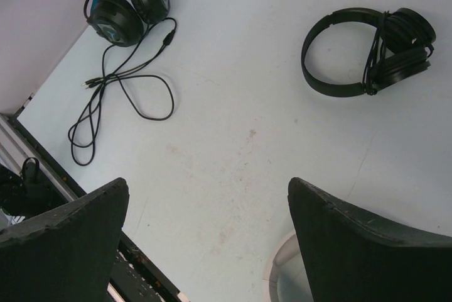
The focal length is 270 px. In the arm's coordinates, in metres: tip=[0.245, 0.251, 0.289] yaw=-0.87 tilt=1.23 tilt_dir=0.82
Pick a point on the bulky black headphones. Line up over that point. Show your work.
Bulky black headphones: at (404, 31)
Spot straight below the gripper: (270, 221)
Error right in the image: about 0.204 m
Error up in the image: about 0.234 m
Image right, in the arm's axes = (cos(yaw), sin(yaw)) = (cos(-0.87), sin(-0.87)) = (0.645, -0.764)
Image up, in the arm's axes = (-sin(yaw), cos(yaw)) = (0.764, 0.645)
Move = error right * image right + error up * image up = 0.204 * (0.645, -0.764) + 0.234 * (0.764, 0.645) = (0.310, -0.005) m
Target = tip + move = (0.245, 0.251) + (0.310, -0.005) = (0.555, 0.246) m
Distance to move = sqrt(0.310^2 + (-0.005)^2) = 0.310 m
Already lined up (within 0.02 m)? 0.310 >= 0.02, so no
